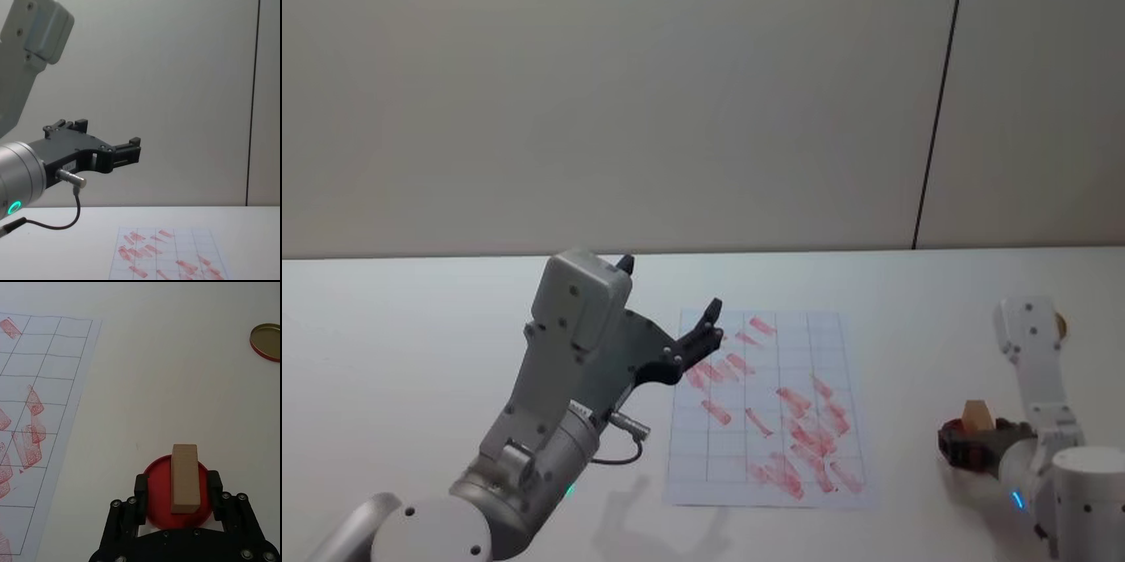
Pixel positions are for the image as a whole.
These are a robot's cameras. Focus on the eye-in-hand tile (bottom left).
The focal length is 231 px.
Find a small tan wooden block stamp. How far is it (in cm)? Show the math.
Position in the image: (185, 478)
Endpoints: (185, 444), (185, 513)
Span in pixels = 513 - 444 = 69 px
Actual span ≈ 5.0 cm
Depth = focal length · actual span / span in pixels = 231 · 5.0 / 69 = 16.7 cm
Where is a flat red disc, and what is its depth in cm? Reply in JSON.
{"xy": [154, 498], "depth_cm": 17.9}
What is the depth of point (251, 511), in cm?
13.9
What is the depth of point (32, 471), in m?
0.198
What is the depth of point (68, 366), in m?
0.255
